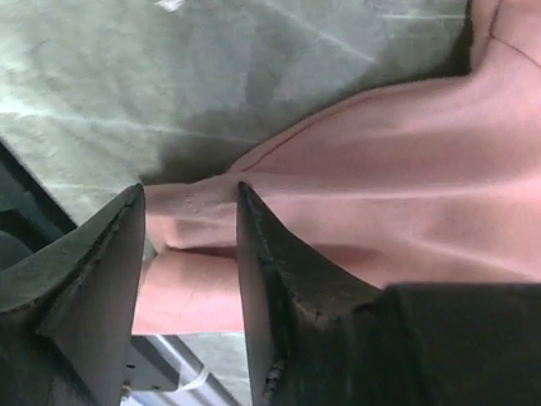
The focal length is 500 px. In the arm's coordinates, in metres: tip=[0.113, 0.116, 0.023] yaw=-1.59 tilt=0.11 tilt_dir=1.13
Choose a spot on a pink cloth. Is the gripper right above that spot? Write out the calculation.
Pink cloth: at (449, 179)
Where the gripper would land: (195, 157)
Error right in the image ~ 0.074 m
Error up in the image ~ 0.009 m (as if seen from straight overhead; perspective puts the point's pixel below the landing spot)
Image right, in the arm's axes = (cos(yaw), sin(yaw)) = (cos(-1.59), sin(-1.59)) = (-0.019, -1.000)
Image up, in the arm's axes = (-sin(yaw), cos(yaw)) = (1.000, -0.019)
Move = error right * image right + error up * image up = 0.074 * (-0.019, -1.000) + 0.009 * (1.000, -0.019) = (0.008, -0.074) m
Goal = tip + move = (0.113, 0.116) + (0.008, -0.074) = (0.121, 0.042) m
Distance to move = sqrt(0.008**2 + (-0.074)**2) = 0.074 m
Lined up (within 0.02 m)? 0.074 >= 0.02, so no
